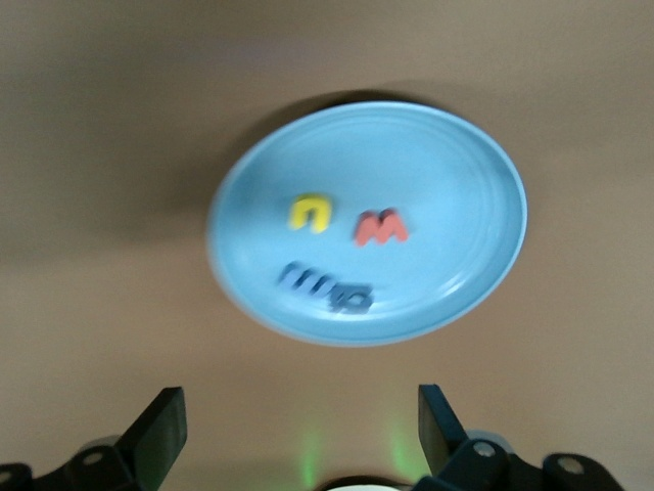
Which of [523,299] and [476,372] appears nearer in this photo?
[523,299]

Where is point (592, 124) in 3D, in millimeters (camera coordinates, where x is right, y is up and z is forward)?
(152, 71, 227)

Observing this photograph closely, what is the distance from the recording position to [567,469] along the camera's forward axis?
9.4 cm

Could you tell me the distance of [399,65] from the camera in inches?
7.97

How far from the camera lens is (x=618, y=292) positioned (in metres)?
0.32

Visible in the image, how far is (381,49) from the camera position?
0.646ft

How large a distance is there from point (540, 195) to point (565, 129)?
0.05 metres

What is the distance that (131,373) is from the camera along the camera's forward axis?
38.3cm

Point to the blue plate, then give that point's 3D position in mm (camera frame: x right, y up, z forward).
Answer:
(439, 174), at (68, 44, 242)

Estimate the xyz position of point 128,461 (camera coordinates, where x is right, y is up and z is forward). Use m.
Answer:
(-0.056, -0.060, 0.110)

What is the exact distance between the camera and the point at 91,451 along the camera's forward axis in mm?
104

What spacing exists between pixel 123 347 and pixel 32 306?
0.08 metres

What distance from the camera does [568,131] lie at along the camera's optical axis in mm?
229

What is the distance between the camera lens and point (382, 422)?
1.531 ft

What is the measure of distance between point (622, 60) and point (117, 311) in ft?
1.24

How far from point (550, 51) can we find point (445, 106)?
5.7cm

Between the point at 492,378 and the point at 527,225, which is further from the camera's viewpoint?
the point at 492,378
